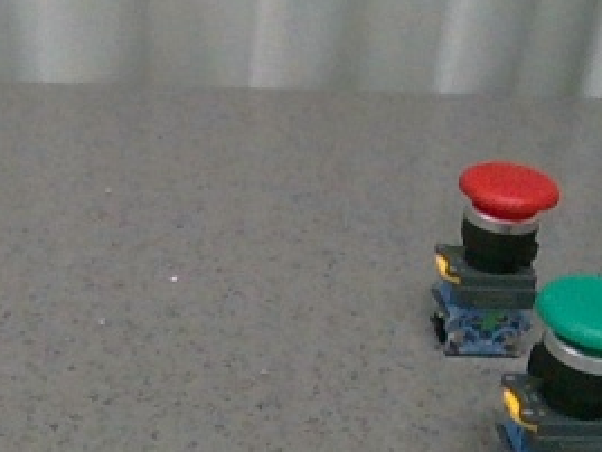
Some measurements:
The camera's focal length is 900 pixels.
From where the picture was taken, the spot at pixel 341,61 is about 701 mm away.
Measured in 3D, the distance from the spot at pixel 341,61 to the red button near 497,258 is 356 mm.
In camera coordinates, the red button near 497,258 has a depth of 377 mm.
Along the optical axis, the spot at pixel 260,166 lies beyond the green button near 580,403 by 264 mm.
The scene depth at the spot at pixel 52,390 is 342 mm.
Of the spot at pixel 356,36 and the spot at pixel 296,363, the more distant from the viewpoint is the spot at pixel 356,36.
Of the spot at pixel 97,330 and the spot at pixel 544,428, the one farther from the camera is the spot at pixel 97,330.
